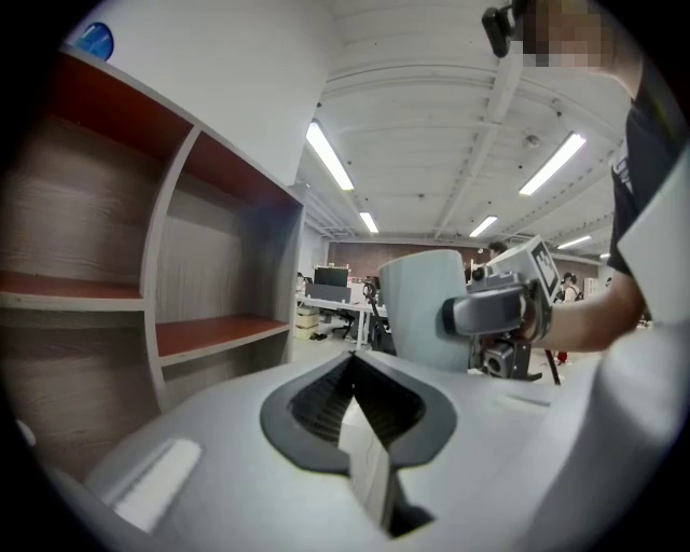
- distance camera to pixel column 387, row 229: 4.39 meters
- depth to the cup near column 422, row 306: 0.11 meters
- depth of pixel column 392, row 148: 1.79 meters
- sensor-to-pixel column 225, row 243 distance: 0.30 meters
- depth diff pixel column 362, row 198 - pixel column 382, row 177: 0.79 meters
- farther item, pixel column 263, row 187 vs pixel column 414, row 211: Pixel column 414, row 211
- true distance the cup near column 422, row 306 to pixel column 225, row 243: 0.38 meters
